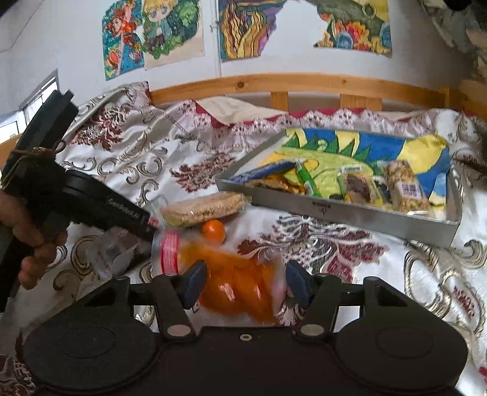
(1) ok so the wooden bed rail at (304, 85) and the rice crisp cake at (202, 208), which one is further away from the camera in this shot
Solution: The wooden bed rail
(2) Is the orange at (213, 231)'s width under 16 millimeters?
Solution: Nope
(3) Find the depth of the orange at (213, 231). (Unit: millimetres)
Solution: 269 millimeters
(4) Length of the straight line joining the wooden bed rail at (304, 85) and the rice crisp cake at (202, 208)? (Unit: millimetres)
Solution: 455 millimeters
